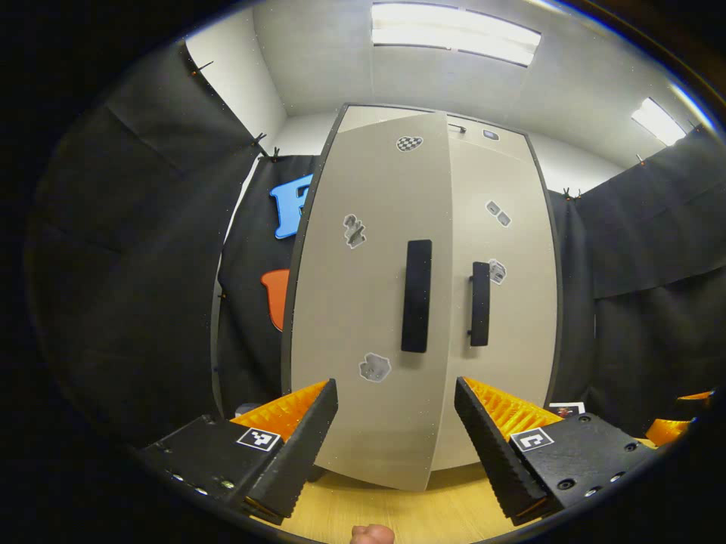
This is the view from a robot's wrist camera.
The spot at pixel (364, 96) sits 1.66 meters from the camera.
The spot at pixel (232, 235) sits 0.99 meters from the camera.
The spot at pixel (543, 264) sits 0.35 meters from the camera.
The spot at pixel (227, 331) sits 0.88 meters from the camera.
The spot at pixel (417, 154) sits 0.37 meters from the camera.
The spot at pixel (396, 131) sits 0.41 meters from the camera.
